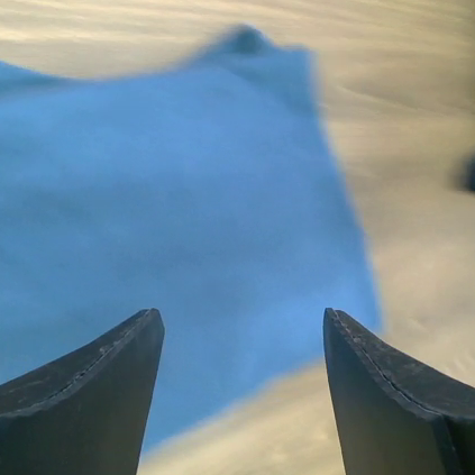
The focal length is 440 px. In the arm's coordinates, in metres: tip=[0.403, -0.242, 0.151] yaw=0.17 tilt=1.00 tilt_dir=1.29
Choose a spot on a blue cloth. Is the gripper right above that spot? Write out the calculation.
Blue cloth: at (72, 206)
Spot straight below the gripper: (127, 292)
Error right in the image ~ -0.028 m
Error up in the image ~ 0.048 m
Image right, in the arm's axes = (cos(yaw), sin(yaw)) = (cos(0.17), sin(0.17)) = (0.986, 0.169)
Image up, in the arm's axes = (-sin(yaw), cos(yaw)) = (-0.169, 0.986)
Move = error right * image right + error up * image up = -0.028 * (0.986, 0.169) + 0.048 * (-0.169, 0.986) = (-0.036, 0.043) m
Target = tip + move = (0.403, -0.242) + (-0.036, 0.043) = (0.367, -0.199) m
Distance to move = sqrt((-0.036)**2 + 0.043**2) = 0.056 m
Lined up (within 0.02 m)? 0.056 >= 0.02, so no
